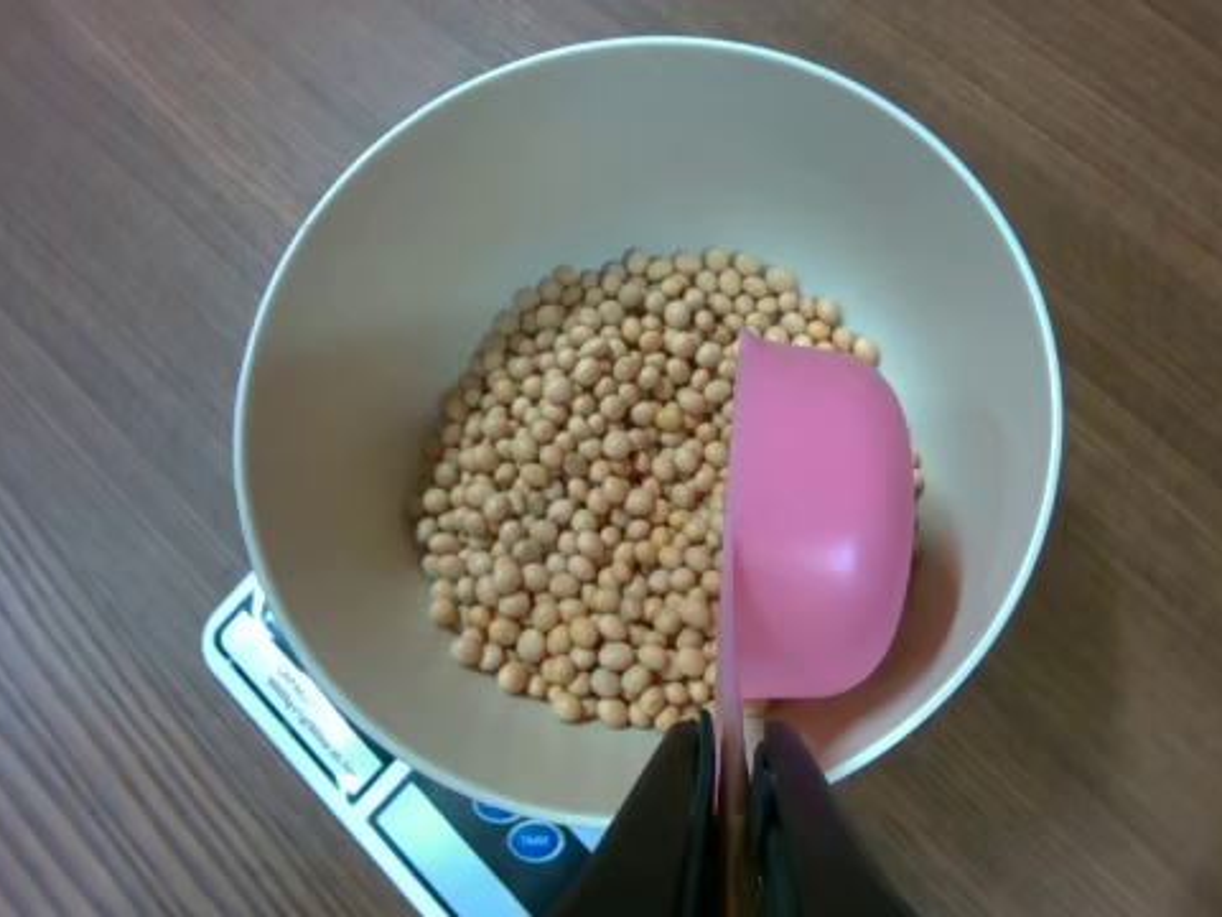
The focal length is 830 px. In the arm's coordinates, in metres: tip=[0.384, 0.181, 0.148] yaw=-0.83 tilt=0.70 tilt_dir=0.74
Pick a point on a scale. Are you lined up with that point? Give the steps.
Scale: pixel (479, 862)
Spot straight below the gripper: (736, 714)
Gap right in the image ≈ -0.070 m
Gap up in the image ≈ -0.040 m
Image right, in the arm's axes = (cos(yaw), sin(yaw)) = (cos(-0.83), sin(-0.83)) = (0.675, -0.738)
Image up, in the arm's axes = (-sin(yaw), cos(yaw)) = (0.738, 0.675)
Move = gap right · image right + gap up · image up = -0.070 · (0.675, -0.738) + (-0.040) · (0.738, 0.675) = (-0.077, 0.025) m
New position = tip + move = (0.384, 0.181) + (-0.077, 0.025) = (0.307, 0.206) m
Length of the move = √((-0.077)² + 0.025²) = 0.081 m
Lined up (within 0.02 m)? 0.081 ≥ 0.02, so no
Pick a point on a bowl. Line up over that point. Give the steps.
Bowl: pixel (668, 143)
Spot straight below the gripper: (736, 714)
Gap right in the image ≈ -0.018 m
Gap up in the image ≈ 0.140 m
Image right, in the arm's axes = (cos(yaw), sin(yaw)) = (cos(-0.83), sin(-0.83)) = (0.675, -0.738)
Image up, in the arm's axes = (-sin(yaw), cos(yaw)) = (0.738, 0.675)
Move = gap right · image right + gap up · image up = -0.018 · (0.675, -0.738) + 0.140 · (0.738, 0.675) = (0.091, 0.108) m
New position = tip + move = (0.384, 0.181) + (0.091, 0.108) = (0.475, 0.289) m
Length of the move = √(0.091² + 0.108²) = 0.141 m
Already lined up (within 0.02 m)? 0.141 ≥ 0.02, so no
